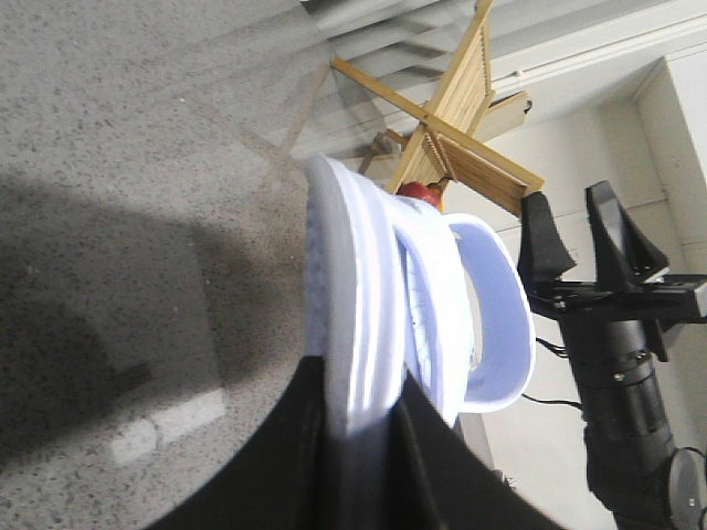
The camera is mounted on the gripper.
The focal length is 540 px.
- Is it the case that point (96, 512) lies farther from the camera than point (330, 315)? (yes/no)
- yes
- Tell me how far into the scene point (400, 165) sits, measured from the camera.
- Around 883 mm.
- depth from camera for point (4, 128)
- Depth: 230 mm.
- From the camera's point of view, is point (625, 84) more than 3000 mm away? (yes/no)
- no
- Is the camera more than 30 mm away from point (412, 480)? (yes/no)
- yes
- Point (330, 315) from point (96, 512), distance?
- I get 189 mm.
